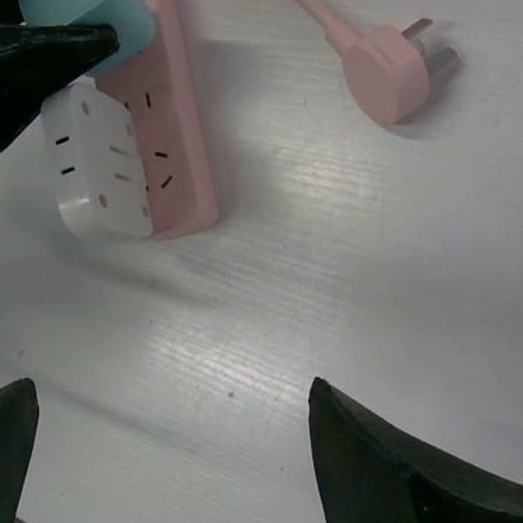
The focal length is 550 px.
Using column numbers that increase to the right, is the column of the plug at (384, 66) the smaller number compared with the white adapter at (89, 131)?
No.
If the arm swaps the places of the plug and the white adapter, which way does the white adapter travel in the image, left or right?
Right.
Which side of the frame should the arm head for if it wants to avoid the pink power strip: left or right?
Right.
